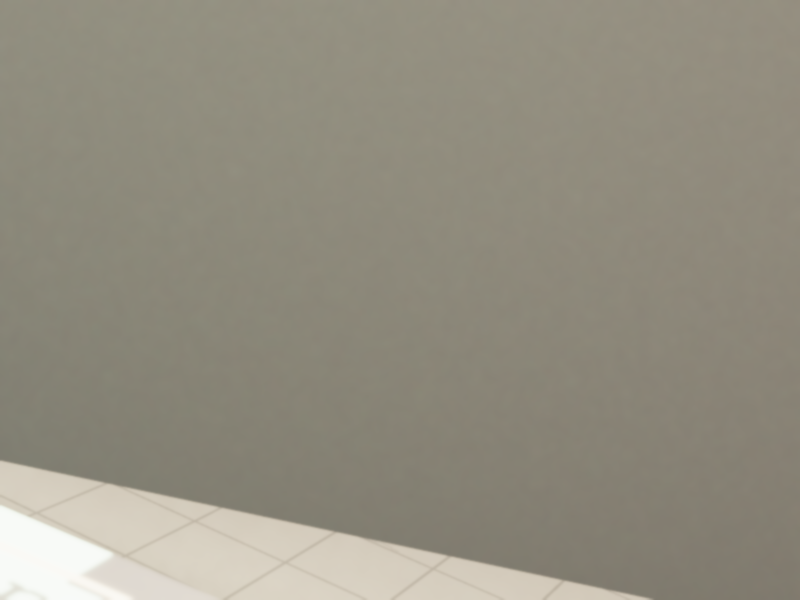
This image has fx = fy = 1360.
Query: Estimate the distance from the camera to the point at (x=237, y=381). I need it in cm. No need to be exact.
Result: 34 centimeters.
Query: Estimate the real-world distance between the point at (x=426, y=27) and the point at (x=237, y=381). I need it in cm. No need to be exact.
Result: 10 centimeters.
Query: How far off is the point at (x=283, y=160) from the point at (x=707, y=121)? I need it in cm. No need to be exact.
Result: 10 centimeters.
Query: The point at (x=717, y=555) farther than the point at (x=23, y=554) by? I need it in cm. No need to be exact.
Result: 19 centimeters.
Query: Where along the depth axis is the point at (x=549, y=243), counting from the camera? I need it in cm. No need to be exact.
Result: 33 centimeters.
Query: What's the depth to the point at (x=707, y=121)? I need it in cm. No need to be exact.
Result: 32 centimeters.
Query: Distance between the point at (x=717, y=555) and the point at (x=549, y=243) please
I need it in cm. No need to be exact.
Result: 9 centimeters.
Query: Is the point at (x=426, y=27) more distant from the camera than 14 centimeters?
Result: Yep.
